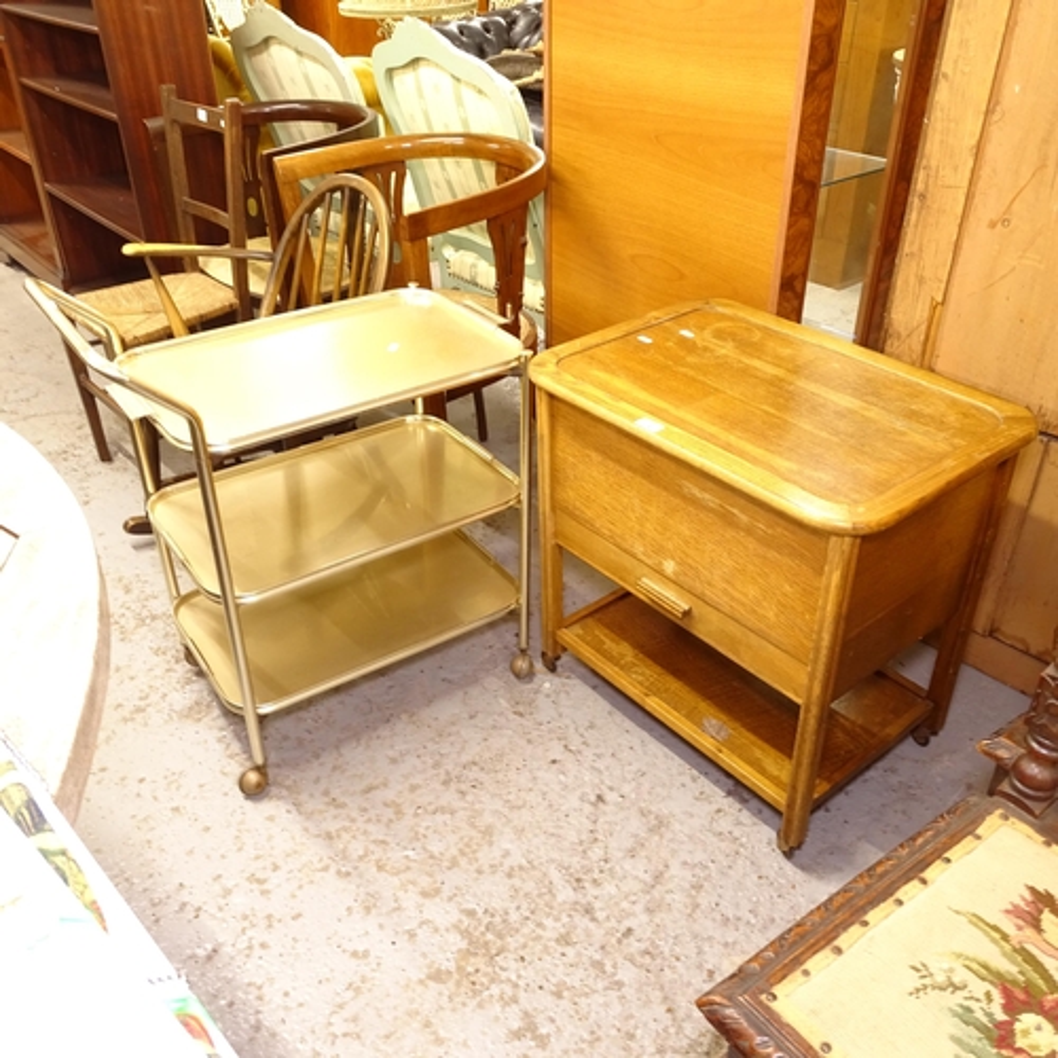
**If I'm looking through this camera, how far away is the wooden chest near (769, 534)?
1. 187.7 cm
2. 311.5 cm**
1

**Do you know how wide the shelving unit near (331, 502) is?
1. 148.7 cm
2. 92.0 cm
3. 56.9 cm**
3

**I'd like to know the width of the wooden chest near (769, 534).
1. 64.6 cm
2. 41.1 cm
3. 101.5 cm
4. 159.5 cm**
1

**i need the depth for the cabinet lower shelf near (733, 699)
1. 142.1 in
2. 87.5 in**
2

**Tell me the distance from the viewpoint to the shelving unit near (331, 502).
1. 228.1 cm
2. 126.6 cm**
1

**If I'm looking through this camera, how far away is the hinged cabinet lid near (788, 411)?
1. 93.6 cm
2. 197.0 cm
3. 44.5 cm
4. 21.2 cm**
2

